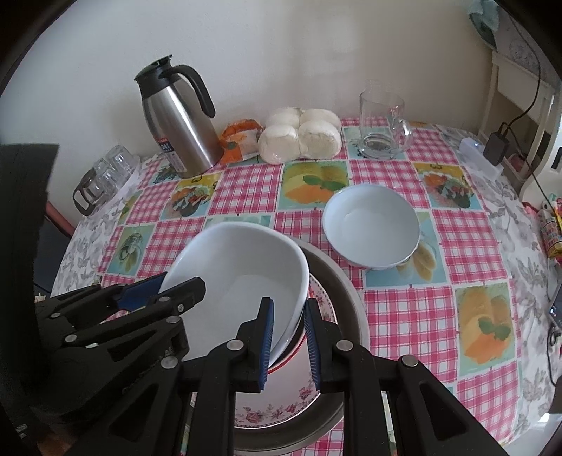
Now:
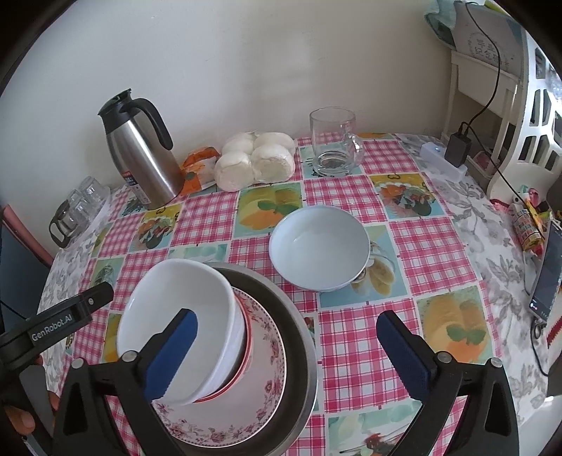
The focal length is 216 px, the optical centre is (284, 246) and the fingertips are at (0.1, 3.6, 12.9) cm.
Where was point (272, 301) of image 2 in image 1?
[327, 276]
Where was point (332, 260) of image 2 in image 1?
[382, 240]
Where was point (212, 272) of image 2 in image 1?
[281, 238]
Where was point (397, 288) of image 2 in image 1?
[437, 275]
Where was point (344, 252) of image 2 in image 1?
[394, 232]
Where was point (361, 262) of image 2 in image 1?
[412, 244]
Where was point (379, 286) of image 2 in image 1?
[422, 270]
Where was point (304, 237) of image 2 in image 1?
[356, 214]
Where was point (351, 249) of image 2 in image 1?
[401, 230]
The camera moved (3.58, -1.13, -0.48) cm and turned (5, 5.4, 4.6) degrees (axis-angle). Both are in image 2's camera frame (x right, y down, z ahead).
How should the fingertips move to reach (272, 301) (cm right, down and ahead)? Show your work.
Same point in image 1: (327, 276)
Lens distortion: small
Without the rotation = (327, 276) rotated by (-5, -5.4, -4.6) degrees = (310, 292)
Shift in x = 310 − 272 = 38 px
Pixels from centre = 310 − 284 = 26 px
Depth = (focal length × move right − pixels from centre × move ahead) / shift = (216 × 3.58 − 26 × (-0.48)) / 38 = (773.28 − (-12.48)) / 38 = 785.76 / 38 = 20.7 cm
Right of the camera = (x − centre x) × depth / focal length = (272 − 284) × 20.7 / 216 = -1.1 cm
Down from the camera = (y − centre y) × depth / focal length = (301 − 246) × 20.7 / 216 = 5.3 cm
From the fingertips = (right, down, depth) − fingertips = (-1.1, 5.3, 20.7) − (0.1, 3.6, 12.9) = (-1.2, 1.7, 7.8) cm
Is that point where the fingertips would close? no
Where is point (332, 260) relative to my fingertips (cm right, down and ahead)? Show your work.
Same point in image 1: (382, 240)
Lens distortion: too large to triangulate
Estimated depth ≈ 25.5 cm
Right of the camera = (x − centre x) × depth / focal length = (332 − 284) × 25.5 / 216 = 5.7 cm
Down from the camera = (y − centre y) × depth / focal length = (260 − 246) × 25.5 / 216 = 1.7 cm
From the fingertips = (right, down, depth) − fingertips = (5.7, 1.7, 25.5) − (0.1, 3.6, 12.9) = (5.6, -1.9, 12.6) cm
Is that point where the fingertips would close? no
